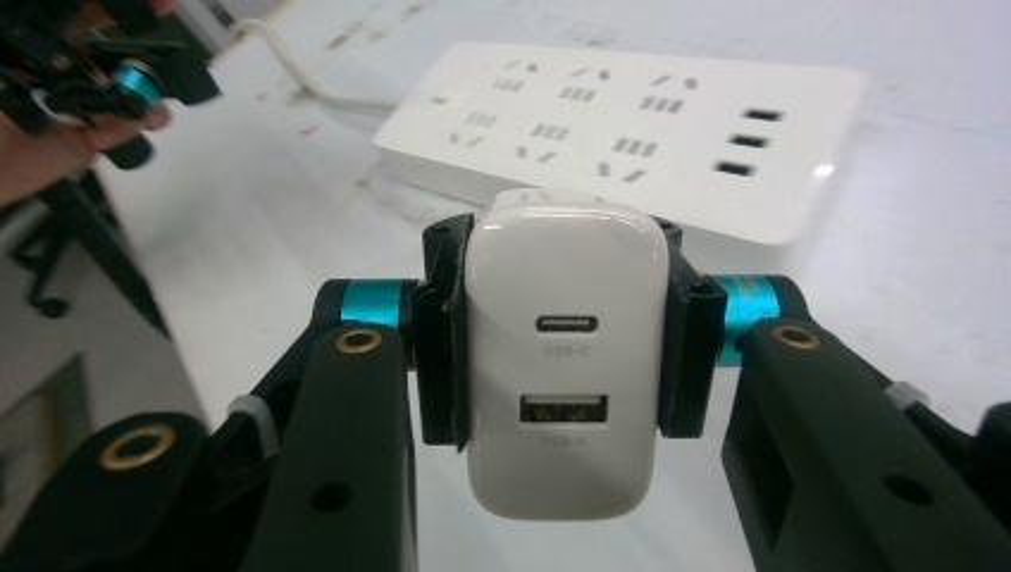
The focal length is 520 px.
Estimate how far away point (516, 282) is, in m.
0.09
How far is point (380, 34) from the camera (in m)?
0.42
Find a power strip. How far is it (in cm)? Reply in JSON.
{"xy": [697, 139], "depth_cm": 19.9}
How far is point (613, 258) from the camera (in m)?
0.09
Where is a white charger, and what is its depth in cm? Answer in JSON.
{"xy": [566, 251], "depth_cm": 8.9}
